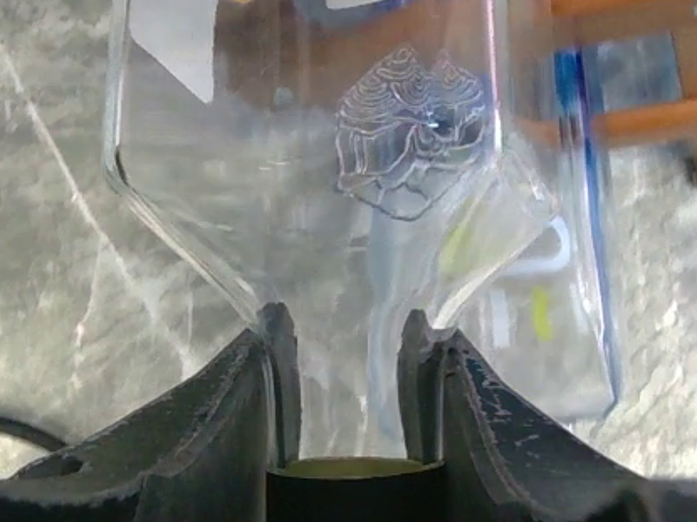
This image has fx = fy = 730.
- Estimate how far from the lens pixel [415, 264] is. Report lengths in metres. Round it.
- Around 0.11 metres.
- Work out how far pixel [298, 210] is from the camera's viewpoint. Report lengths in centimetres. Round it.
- Around 11 centimetres.
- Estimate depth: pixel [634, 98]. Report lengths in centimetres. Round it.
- Around 25 centimetres.
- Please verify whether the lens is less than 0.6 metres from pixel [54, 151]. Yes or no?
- Yes.
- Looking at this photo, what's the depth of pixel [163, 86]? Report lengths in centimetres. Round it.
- Around 11 centimetres.
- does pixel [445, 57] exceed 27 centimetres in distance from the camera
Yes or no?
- No.
